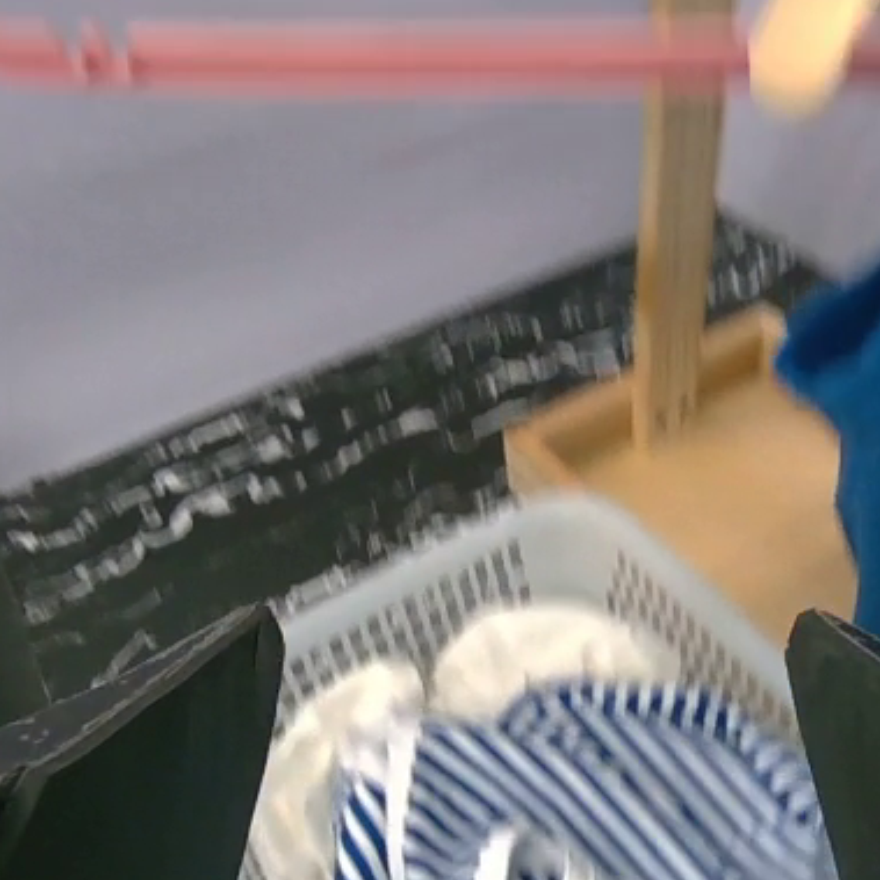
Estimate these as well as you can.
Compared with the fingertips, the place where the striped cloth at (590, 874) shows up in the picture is lower.
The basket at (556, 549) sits 33.7 cm from the gripper's fingertips.
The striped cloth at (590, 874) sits 19.7 cm from the gripper's fingertips.
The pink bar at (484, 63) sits 22.6 cm from the gripper's fingertips.
